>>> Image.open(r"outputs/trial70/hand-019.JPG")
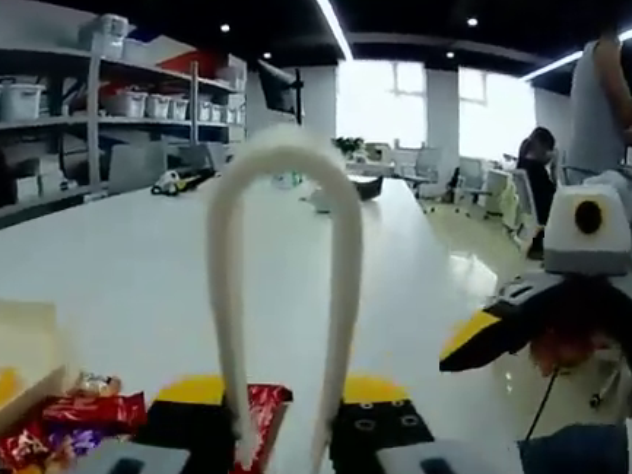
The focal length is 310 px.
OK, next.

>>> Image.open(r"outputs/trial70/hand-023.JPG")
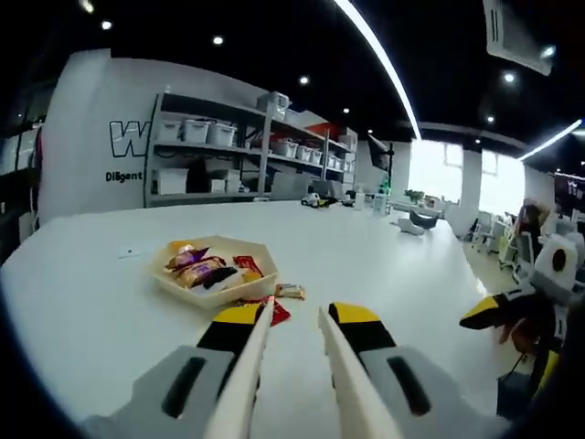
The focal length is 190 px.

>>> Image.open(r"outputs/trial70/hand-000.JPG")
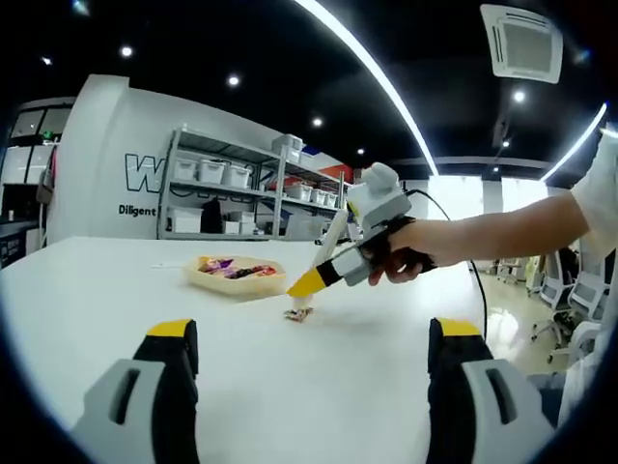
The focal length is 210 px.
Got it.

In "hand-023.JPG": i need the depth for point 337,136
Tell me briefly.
458.5cm, roughly.
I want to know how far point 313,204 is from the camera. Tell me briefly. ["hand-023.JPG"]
Somewhere near 117.5cm.
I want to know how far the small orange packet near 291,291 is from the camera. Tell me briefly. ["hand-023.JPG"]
Close to 25.1cm.
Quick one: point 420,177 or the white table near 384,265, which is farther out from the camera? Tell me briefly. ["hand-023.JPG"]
Probably point 420,177.
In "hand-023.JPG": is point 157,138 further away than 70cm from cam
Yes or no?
yes
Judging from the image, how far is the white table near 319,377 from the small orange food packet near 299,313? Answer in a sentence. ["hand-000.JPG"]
They're about 11.4cm apart.
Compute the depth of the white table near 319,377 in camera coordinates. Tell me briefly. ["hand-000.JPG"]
About 13.4cm.
